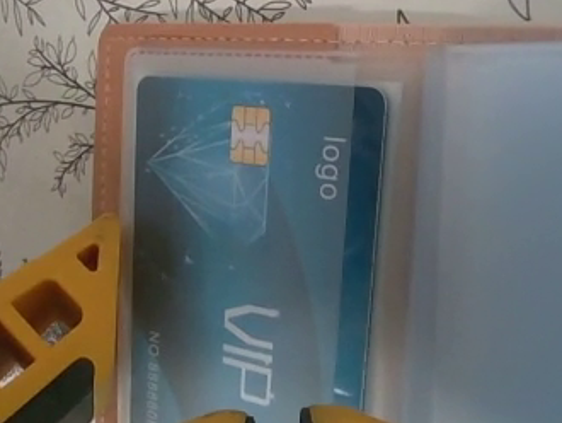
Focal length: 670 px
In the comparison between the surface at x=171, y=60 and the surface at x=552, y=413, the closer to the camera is the surface at x=552, y=413.
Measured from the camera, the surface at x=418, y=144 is 0.118 m away.
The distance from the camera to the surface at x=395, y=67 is 0.122 m.
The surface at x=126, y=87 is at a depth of 0.148 m.
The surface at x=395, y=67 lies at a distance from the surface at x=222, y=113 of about 0.035 m.
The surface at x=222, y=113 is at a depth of 0.132 m.
